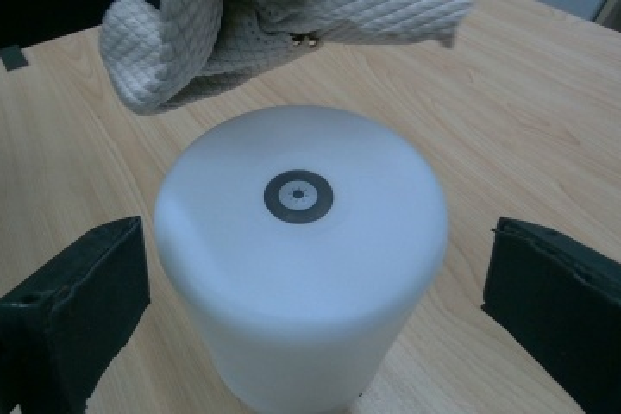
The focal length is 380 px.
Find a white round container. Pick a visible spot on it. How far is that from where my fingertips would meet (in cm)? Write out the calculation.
Where the fingertips would meet: pixel (311, 228), depth ~ 11.2 cm
White round container: pixel (302, 214), depth ~ 10.1 cm
Ahead = object depth - fingertip depth = 10.1 - 11.2 = -1.1 cm
Right of the fingertips ~ -0.3 cm
Down from the fingertips ~ -0.4 cm
Total distance = sqrt(ahead**2 + right**2 + down**2) = sqrt((-1.1)**2 + (-0.3)**2 + (-0.4)**2) = 1.2 cm
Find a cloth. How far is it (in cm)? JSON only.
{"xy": [185, 47], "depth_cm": 9.5}
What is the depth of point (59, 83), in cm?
35.5
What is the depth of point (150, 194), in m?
0.266
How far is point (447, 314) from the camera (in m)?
0.205
